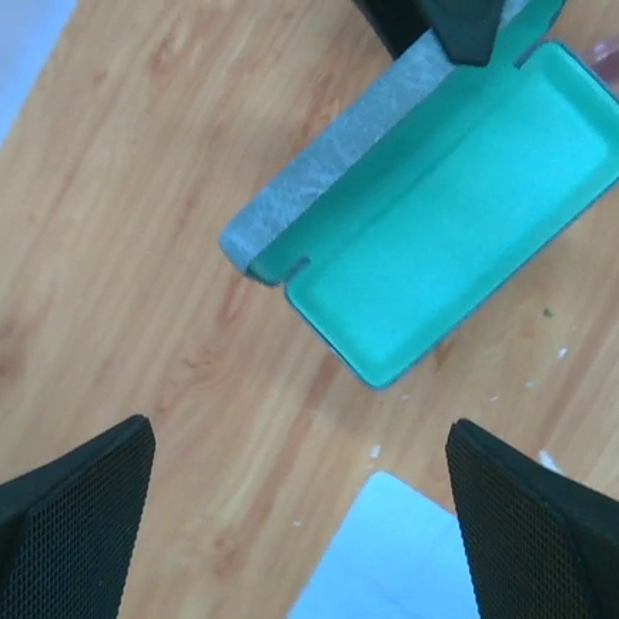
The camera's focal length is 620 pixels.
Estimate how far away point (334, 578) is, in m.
0.38
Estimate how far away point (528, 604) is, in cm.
9.4
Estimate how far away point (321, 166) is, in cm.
20.7
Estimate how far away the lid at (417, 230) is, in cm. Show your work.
Real span ~ 15.7 cm
Opposite edges: (312, 326), (591, 73)
Apparent span = sqrt((591 - 312)**2 + (326 - 73)**2) = 377 px
Distance = focal length * real span / apparent span = 620 * 15.7 / 377 = 25.8 cm
